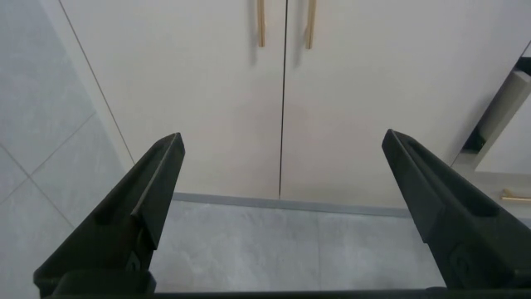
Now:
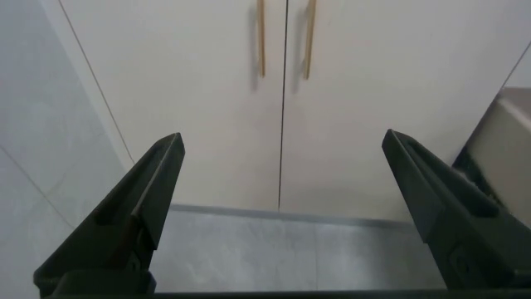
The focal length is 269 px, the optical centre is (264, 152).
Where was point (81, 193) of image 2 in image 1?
[71, 175]
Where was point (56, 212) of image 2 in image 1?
[43, 194]
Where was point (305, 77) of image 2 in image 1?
[308, 48]
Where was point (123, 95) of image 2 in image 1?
[115, 72]
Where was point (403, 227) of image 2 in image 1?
[409, 218]
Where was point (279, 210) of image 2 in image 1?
[279, 198]
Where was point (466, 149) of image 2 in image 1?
[478, 131]
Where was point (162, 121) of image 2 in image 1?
[156, 101]
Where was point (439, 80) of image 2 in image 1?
[451, 52]
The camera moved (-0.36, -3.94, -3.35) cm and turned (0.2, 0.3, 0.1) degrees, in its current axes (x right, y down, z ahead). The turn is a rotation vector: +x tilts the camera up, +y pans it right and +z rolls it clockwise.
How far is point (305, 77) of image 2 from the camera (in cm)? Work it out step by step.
In image 1: (308, 48)
Lens distortion: small
Corrected for the turn = (308, 48) rotated by (-0.2, -0.3, -0.1) degrees = (306, 49)
Disparity in y = 49 - 77 = -28 px
Pixels from centre = 49 - 152 = -103 px
Depth = (focal length × move down - pixels from centre × move ahead) / disparity = (269 × (-3.94) - (-103) × (-3.35)) / (-28) = (-1059.86 - 345.05) / (-28) = -1404.91 / (-28) = 50.2 cm
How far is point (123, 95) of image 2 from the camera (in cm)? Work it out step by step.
In image 1: (115, 72)
Lens distortion: small
Corrected for the turn = (115, 72) rotated by (-0.2, -0.3, -0.1) degrees = (113, 73)
Disparity in y = 73 - 95 = -22 px
Pixels from centre = 73 - 152 = -79 px
Depth = (focal length × move down - pixels from centre × move ahead) / disparity = (269 × (-3.94) - (-79) × (-3.35)) / (-22) = (-1059.86 - 264.65) / (-22) = -1324.51 / (-22) = 60.2 cm
